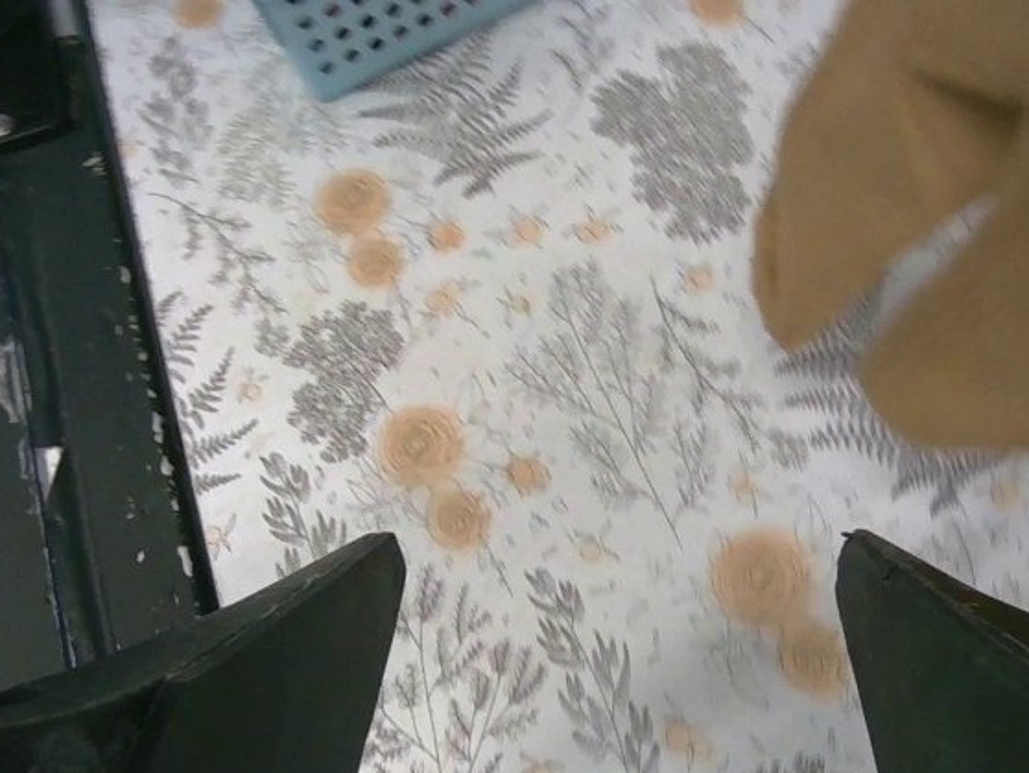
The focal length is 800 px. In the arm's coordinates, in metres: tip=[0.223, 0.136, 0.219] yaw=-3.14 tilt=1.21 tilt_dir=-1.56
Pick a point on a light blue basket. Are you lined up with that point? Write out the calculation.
Light blue basket: at (349, 37)
Where the gripper would land if it went straight down: (630, 654)
Gap right in the picture ≈ -0.148 m
Gap up in the picture ≈ 0.313 m
Picture right, in the arm's axes = (cos(yaw), sin(yaw)) = (cos(-3.14), sin(-3.14)) = (-1.000, -0.002)
Picture up, in the arm's axes = (-sin(yaw), cos(yaw)) = (0.002, -1.000)
Move = gap right × picture right + gap up × picture up = -0.148 × (-1.000, -0.002) + 0.313 × (0.002, -1.000) = (0.149, -0.313) m
Target = tip + move = (0.223, 0.136) + (0.149, -0.313) = (0.372, -0.177) m
Distance to move = √(0.149² + (-0.313)²) = 0.347 m
Lined up (within 0.02 m)? 0.347 ≥ 0.02, so no
